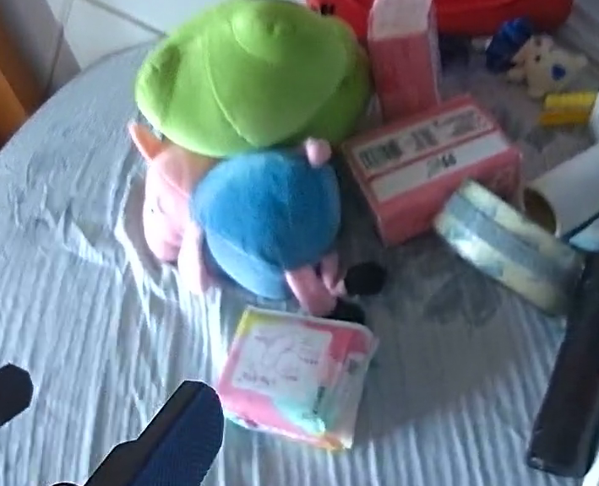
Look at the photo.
### Not the pixel distance, the real one: how far is the spot at (x=330, y=391) from the spot at (x=366, y=380), in millimetres? Leave out the unit.
49

### What's the range from the camera to the spot at (x=454, y=17), in millimetres? Leave out the unit.
470

### The spot at (x=497, y=4) is further than the spot at (x=366, y=380) by how much, in millimetres? Leave out the unit.
132

### depth of the spot at (x=402, y=157)
[millimetres] Leave out the unit.
361

### Depth of the spot at (x=401, y=287) from the viewer, in millimetres? Leave out the unit.
353

### Need depth of the spot at (x=330, y=391) from the camera. [millimetres] Leave out the unit.
279

### From this vantage point, how far off is the spot at (x=162, y=426), in millimetres? Leave out the unit.
96

